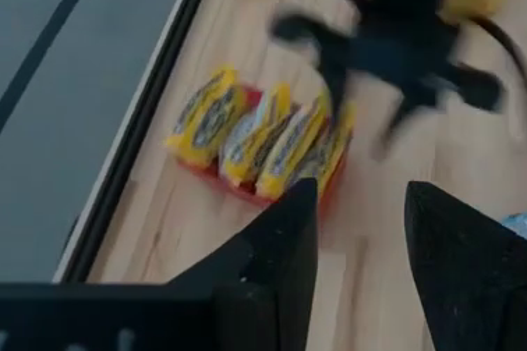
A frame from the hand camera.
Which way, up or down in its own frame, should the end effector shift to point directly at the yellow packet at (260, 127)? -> down
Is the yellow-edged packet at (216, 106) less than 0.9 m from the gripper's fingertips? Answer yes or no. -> yes
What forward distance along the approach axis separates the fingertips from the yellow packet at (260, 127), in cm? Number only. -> 35.8
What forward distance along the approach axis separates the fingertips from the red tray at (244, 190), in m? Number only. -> 0.355
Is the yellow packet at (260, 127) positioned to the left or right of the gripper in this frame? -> left
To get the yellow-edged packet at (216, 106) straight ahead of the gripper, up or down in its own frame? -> down
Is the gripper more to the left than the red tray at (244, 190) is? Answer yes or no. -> no
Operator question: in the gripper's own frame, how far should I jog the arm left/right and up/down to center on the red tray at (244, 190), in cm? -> 10.3 left and 18.8 down
